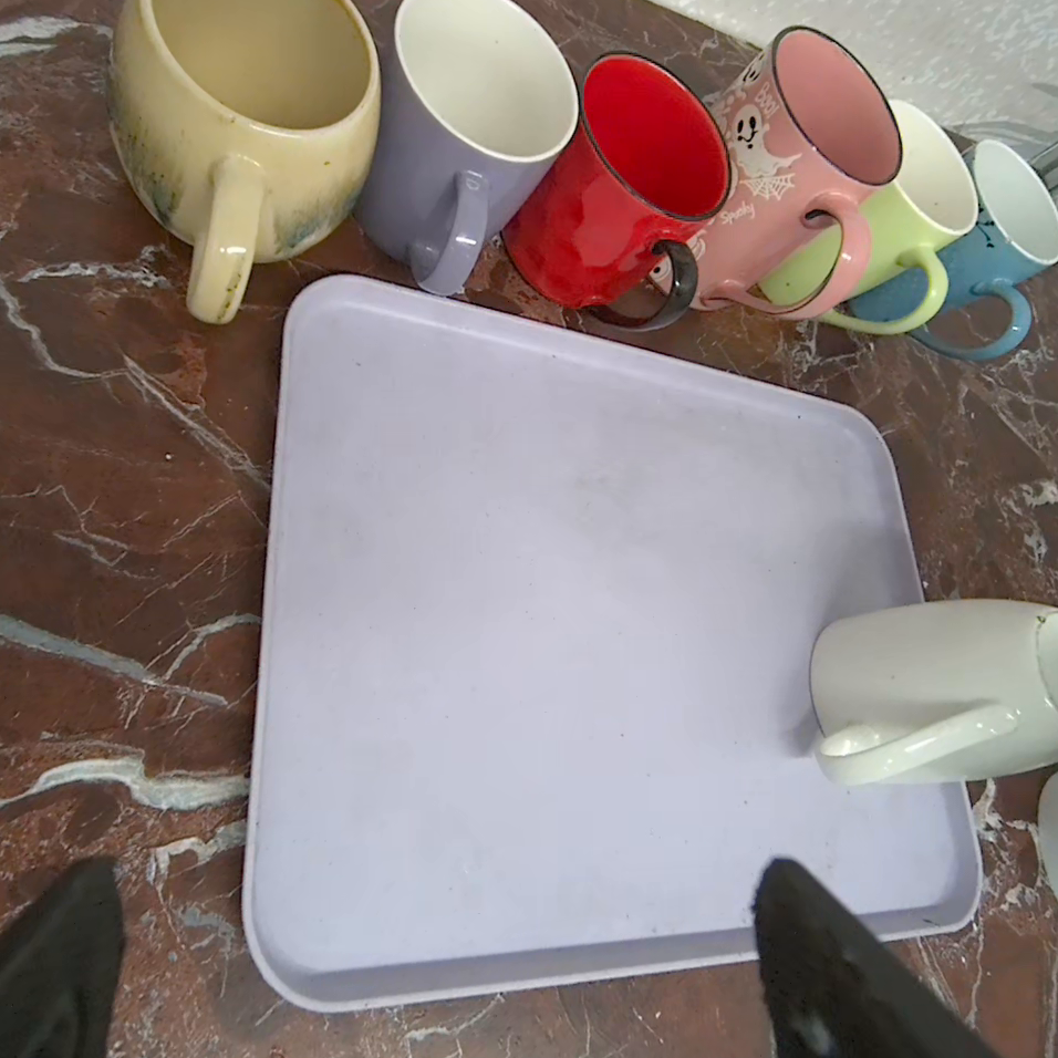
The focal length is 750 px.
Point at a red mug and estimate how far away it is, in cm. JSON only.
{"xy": [618, 209], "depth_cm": 33.9}
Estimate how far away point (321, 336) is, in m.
0.336
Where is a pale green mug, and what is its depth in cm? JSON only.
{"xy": [920, 214], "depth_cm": 39.5}
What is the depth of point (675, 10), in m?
0.550
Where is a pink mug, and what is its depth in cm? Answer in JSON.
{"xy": [823, 172], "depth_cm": 34.8}
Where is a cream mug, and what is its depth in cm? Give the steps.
Position in the image: (241, 38)
Endpoints: (122, 164), (373, 46)
Span in the image = sqrt((373 - 122)**2 + (164 - 46)**2) = 277 px
True span ~ 10.5 cm
Depth = focal length * true span / span in the image = 750 * 10.5 / 277 = 28.4 cm
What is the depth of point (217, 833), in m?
0.260
